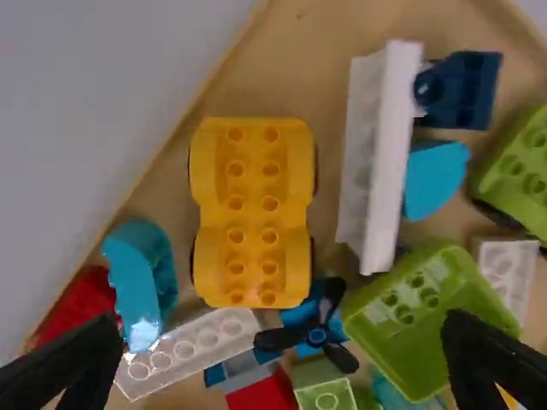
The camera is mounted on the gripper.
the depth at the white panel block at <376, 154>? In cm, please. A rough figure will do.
Roughly 14 centimetres.
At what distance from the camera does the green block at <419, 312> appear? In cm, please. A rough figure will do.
The camera is 18 centimetres from the green block at <419, 312>.
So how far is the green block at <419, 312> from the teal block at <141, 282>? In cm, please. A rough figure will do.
Roughly 15 centimetres in a straight line.
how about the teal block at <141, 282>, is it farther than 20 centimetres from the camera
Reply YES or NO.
NO
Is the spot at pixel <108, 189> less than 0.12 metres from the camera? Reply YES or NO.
NO
